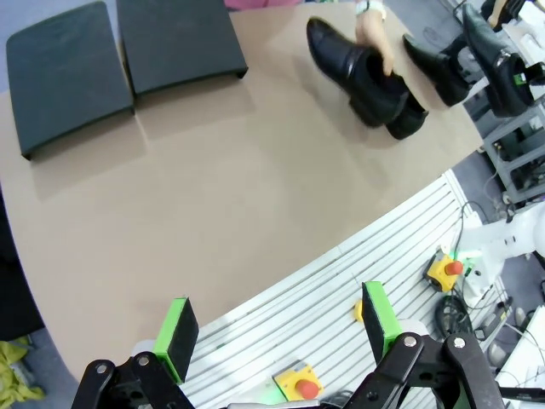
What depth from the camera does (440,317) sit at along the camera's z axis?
0.72 m

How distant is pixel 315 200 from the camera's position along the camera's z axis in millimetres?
578

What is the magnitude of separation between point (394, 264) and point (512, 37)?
1.98 m

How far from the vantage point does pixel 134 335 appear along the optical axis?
42.3 centimetres

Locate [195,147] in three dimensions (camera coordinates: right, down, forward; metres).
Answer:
(-0.141, -0.110, 0.534)

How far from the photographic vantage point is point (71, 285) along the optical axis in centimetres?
41.0

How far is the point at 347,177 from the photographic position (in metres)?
0.61

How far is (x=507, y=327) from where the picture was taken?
1782 mm

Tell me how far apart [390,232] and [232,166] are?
465 millimetres

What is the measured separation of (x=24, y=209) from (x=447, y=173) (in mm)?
1124

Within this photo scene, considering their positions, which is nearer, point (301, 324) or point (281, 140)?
point (281, 140)

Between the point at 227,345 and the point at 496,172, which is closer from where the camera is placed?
the point at 227,345

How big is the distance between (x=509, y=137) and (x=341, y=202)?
2491 mm

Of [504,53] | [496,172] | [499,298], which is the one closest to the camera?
[504,53]

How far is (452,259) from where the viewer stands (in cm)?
80.7

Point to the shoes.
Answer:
(353, 68)

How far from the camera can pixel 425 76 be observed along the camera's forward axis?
2.641ft

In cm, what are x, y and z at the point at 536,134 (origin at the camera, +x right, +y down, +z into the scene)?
(238.6, -68.4, 201.7)
